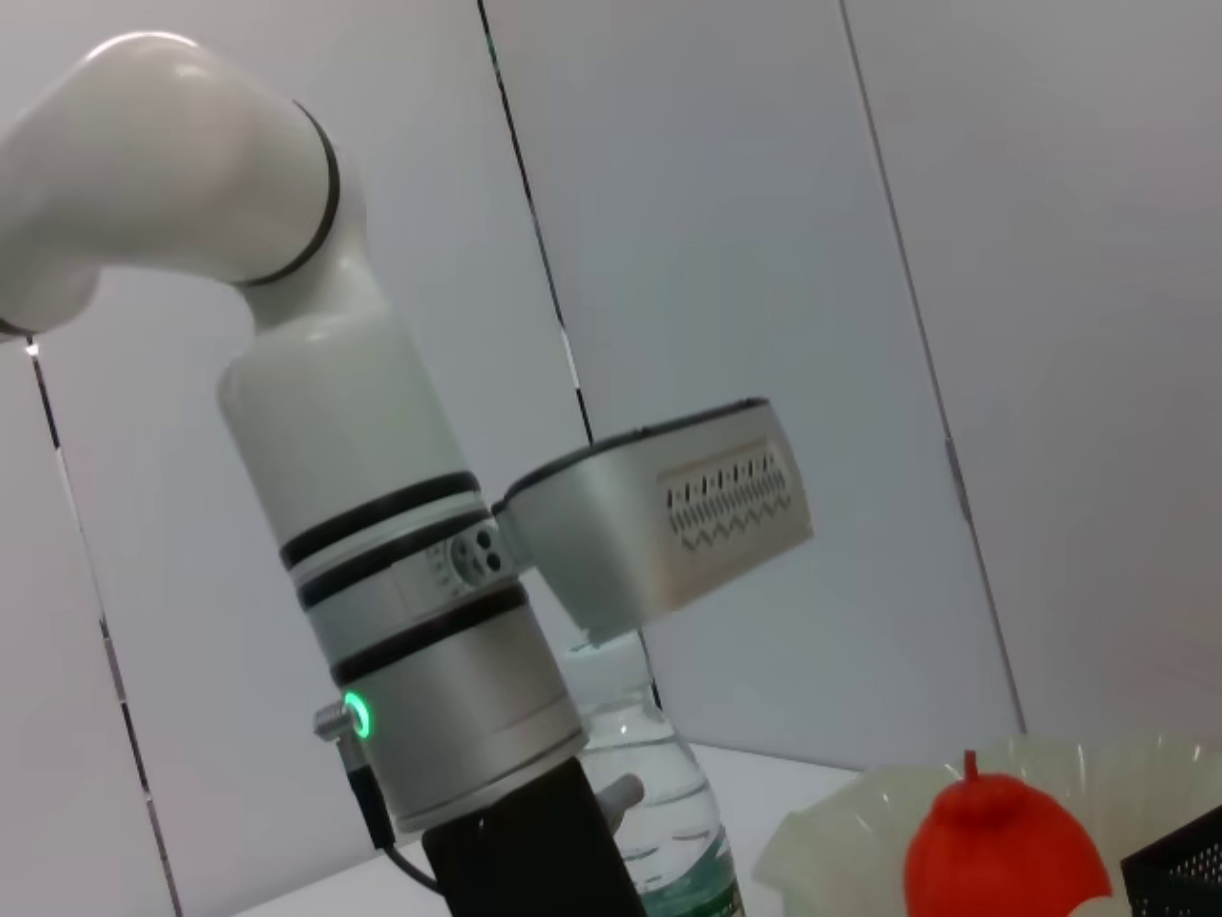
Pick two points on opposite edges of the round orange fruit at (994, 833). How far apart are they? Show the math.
True span ≈ 6.9 cm
Edges: (917, 833), (1087, 833)
Span in pixels = 1087 - 917 = 170 px
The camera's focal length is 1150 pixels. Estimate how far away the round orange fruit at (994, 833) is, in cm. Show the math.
Distance = focal length * true span / span in pixels = 1150 * 6.9 / 170 = 46.7 cm
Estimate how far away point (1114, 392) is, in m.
0.562
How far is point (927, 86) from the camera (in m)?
0.616
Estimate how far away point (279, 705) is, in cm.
88.1
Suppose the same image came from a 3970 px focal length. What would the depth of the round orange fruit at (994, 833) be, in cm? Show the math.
Distance = focal length * true span / span in pixels = 3970 * 6.9 / 170 = 161.1 cm
